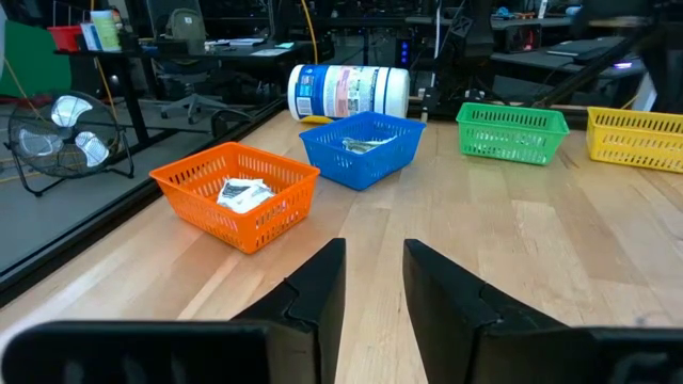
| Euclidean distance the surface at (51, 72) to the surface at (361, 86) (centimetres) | 414 |
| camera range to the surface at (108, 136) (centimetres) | 257 |
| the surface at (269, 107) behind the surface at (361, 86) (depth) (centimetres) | 13 |
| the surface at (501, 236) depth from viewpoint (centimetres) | 36 |
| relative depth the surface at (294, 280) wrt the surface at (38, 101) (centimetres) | -258 |
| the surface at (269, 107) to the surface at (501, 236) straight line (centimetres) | 54 |
